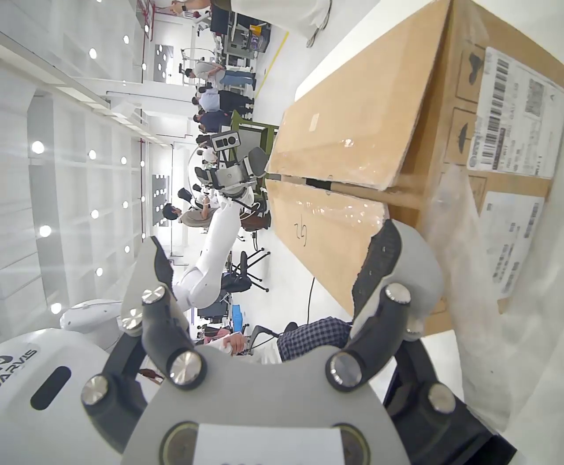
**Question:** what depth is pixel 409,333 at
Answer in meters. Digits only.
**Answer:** 0.07

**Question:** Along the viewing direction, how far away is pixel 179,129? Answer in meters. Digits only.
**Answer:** 5.96

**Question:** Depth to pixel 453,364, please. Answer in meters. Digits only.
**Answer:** 0.25

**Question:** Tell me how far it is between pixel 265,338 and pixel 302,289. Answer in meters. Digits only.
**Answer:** 1.02

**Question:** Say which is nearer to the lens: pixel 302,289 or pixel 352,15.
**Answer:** pixel 352,15

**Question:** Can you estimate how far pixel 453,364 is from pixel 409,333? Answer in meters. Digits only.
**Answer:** 0.29

